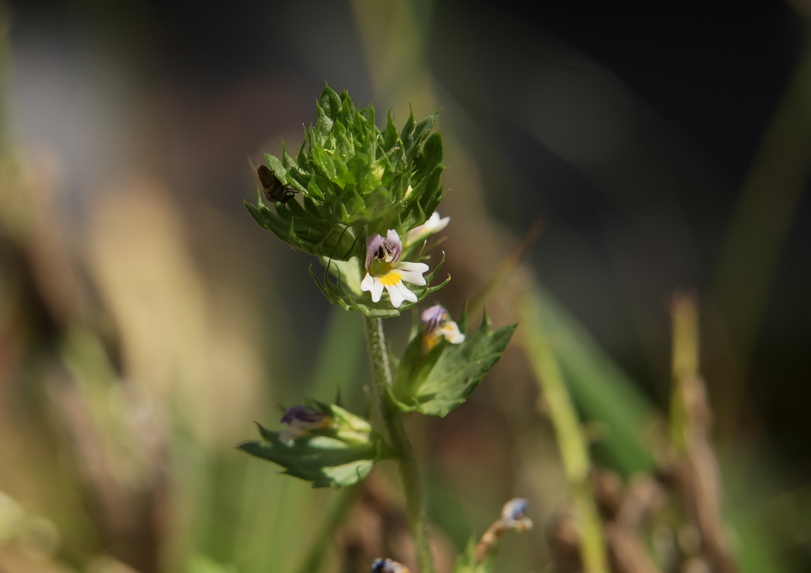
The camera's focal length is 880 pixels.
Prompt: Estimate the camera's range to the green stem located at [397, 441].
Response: 7.5 cm

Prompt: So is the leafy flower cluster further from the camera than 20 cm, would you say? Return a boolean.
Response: false

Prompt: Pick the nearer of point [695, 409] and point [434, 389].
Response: point [434, 389]

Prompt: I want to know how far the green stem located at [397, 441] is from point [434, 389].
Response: 0.6 cm

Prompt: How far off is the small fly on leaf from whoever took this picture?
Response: 7.3 cm

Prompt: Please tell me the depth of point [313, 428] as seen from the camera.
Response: 7.8 cm

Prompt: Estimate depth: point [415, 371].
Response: 7.8 cm

